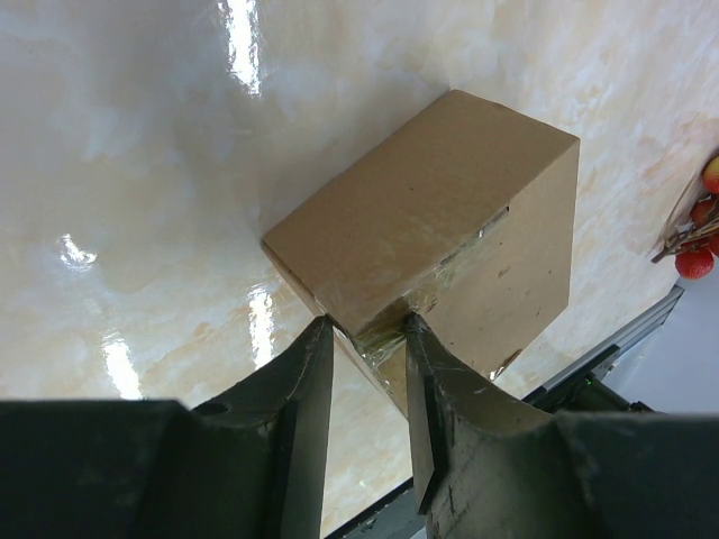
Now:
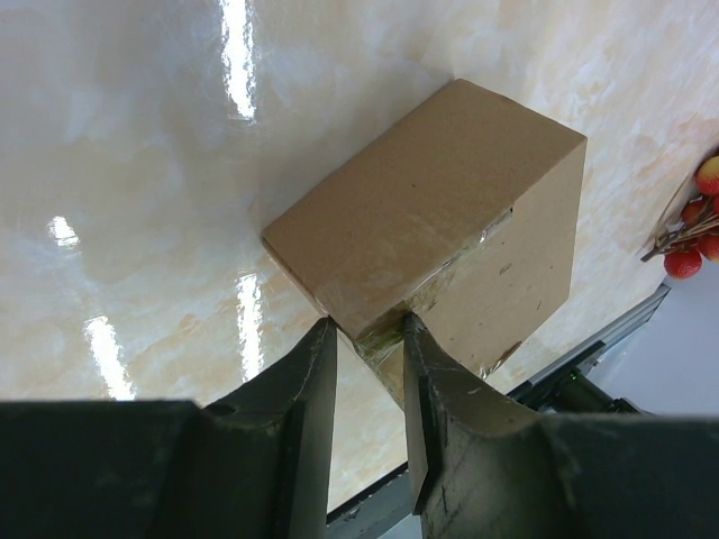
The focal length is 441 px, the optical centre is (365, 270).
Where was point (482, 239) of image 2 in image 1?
[479, 237]
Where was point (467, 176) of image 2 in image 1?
[467, 181]
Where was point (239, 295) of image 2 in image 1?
[251, 304]
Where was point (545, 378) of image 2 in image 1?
[559, 384]
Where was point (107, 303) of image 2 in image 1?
[125, 313]
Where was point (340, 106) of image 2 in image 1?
[343, 118]
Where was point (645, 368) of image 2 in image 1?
[663, 372]
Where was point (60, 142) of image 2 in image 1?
[81, 160]
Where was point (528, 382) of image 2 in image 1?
[542, 387]
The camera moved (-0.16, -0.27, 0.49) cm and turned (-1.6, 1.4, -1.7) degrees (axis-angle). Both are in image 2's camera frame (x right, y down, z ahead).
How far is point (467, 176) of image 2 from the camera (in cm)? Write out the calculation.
In image 1: (467, 181)
Lens distortion: small
Without the rotation = (467, 181) rotated by (1.6, -1.4, 1.7) degrees = (459, 172)
Parallax in x = 459 - 467 = -8 px, too small to triangulate
Depth by eye: about 14.6 cm
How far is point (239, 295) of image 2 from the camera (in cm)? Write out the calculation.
In image 1: (251, 304)
Lens distortion: small
Without the rotation = (251, 304) rotated by (1.6, -1.4, 1.7) degrees = (239, 288)
Parallax in y = 288 - 295 = -7 px, too small to triangulate
Depth by eye: about 17.3 cm
